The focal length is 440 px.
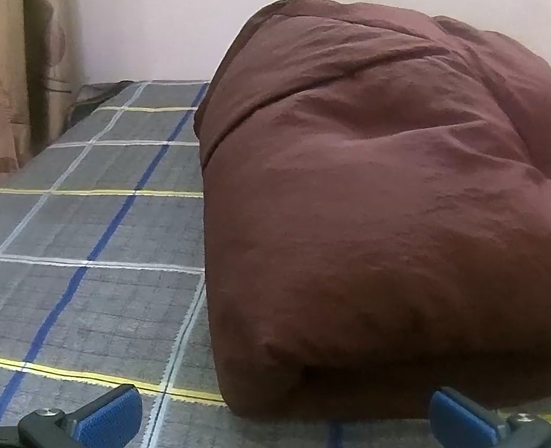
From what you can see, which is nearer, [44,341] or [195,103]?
[44,341]

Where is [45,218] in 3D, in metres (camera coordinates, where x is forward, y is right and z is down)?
(0.380, -0.220, -0.012)

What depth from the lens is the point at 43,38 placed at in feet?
1.943

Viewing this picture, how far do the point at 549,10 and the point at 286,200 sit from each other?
23.88 inches

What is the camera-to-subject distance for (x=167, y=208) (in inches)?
15.30

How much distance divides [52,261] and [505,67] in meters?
0.364

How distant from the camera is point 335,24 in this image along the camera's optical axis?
0.267 metres

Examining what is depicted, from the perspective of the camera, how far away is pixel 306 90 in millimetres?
232

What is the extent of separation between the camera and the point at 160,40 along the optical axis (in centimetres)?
66.6

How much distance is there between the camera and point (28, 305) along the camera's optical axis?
0.944 ft

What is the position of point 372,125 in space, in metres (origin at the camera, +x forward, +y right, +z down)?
(0.215, 0.048, -0.051)

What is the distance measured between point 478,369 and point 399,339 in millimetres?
83

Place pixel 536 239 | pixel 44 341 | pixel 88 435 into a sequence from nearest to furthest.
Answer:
pixel 88 435
pixel 536 239
pixel 44 341

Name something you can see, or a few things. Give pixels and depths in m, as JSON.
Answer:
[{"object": "plaid bed", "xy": [47, 269], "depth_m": 0.321}]

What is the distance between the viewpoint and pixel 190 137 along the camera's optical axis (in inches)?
20.34

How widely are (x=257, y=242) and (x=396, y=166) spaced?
67 millimetres

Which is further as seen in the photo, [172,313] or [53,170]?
[53,170]

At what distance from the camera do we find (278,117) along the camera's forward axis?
0.729 ft
